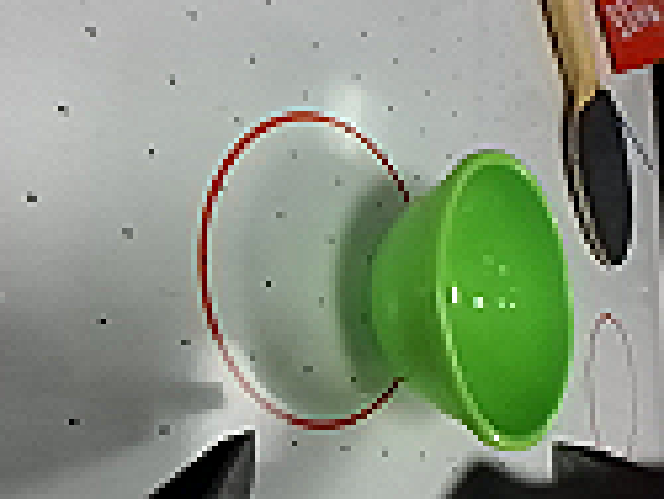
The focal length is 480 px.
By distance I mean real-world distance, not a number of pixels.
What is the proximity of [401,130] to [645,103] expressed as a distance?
0.522 m

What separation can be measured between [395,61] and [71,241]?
173 millimetres

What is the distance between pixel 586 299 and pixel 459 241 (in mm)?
227

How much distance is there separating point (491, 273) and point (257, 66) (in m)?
0.133

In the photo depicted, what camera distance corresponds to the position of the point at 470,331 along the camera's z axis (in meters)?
0.217

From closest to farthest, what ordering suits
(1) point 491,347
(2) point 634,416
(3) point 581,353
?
(1) point 491,347
(3) point 581,353
(2) point 634,416

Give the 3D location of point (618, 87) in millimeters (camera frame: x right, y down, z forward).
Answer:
(308, -175, 524)

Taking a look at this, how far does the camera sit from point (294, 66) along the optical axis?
18.8cm

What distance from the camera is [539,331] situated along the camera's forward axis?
216 mm

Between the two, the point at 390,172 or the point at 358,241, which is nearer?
the point at 358,241

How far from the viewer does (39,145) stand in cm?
12.2

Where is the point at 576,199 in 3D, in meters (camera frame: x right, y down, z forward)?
(0.195, -0.040, 0.388)

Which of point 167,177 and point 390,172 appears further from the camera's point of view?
point 390,172

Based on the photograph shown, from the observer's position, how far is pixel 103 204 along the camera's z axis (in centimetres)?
13.1

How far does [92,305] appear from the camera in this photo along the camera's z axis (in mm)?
127

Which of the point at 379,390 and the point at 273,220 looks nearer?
the point at 273,220

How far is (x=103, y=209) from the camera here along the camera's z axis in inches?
5.16

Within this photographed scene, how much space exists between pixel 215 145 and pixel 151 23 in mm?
41

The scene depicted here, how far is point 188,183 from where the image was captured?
0.492 ft

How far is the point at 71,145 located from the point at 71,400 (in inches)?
2.61

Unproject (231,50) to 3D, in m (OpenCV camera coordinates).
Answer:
(-0.035, -0.069, 0.167)

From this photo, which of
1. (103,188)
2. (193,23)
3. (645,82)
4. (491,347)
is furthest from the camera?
(645,82)

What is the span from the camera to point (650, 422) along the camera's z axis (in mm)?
473
